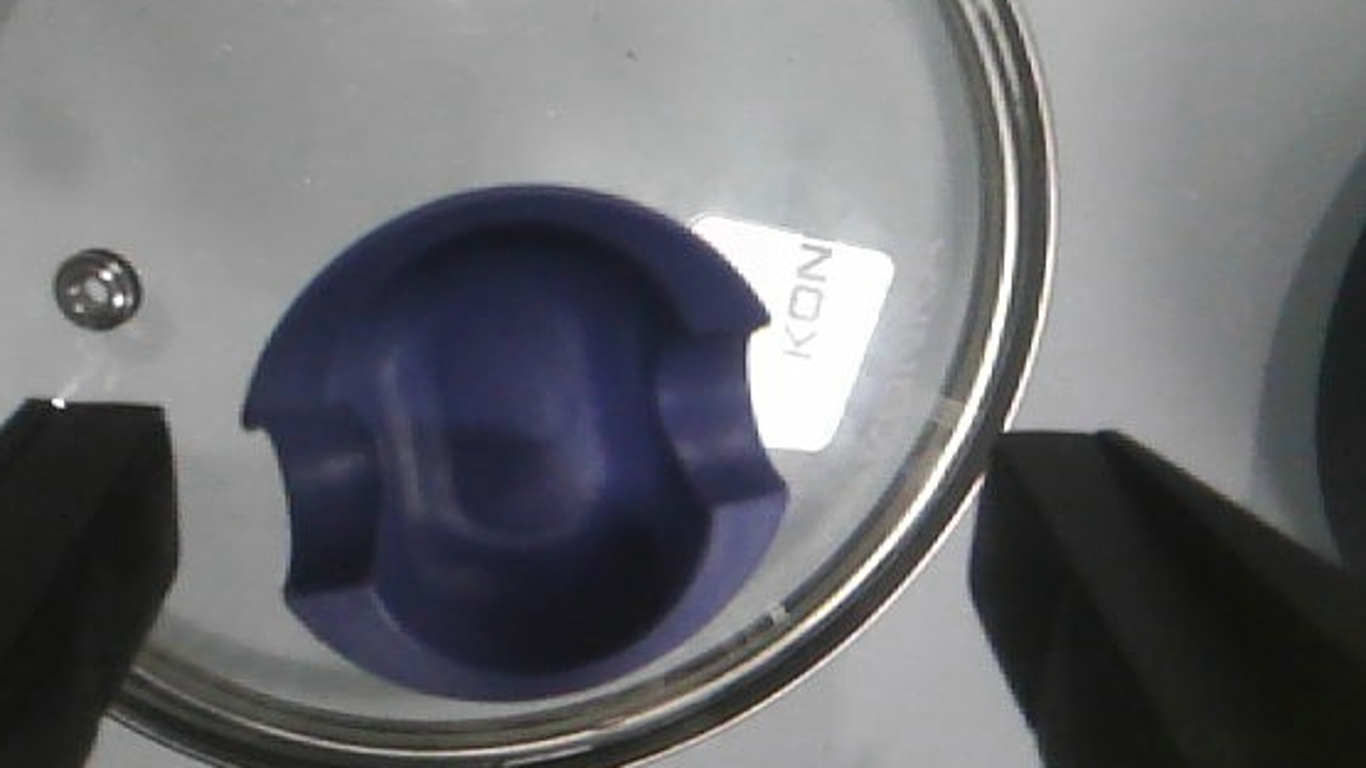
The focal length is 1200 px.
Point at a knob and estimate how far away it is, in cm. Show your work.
Location: (515, 439)
Edge pixels: (464, 192), (578, 691)
Size in the image = √((578 − 464)² + (691 − 192)²) = 512 px
Real size ≈ 5.8 cm
Depth = focal length × real size ÷ size in the image = 1200 × 5.8 ÷ 512 = 13.6 cm
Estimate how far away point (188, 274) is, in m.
0.178
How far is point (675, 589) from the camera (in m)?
0.136
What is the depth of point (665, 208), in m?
0.187
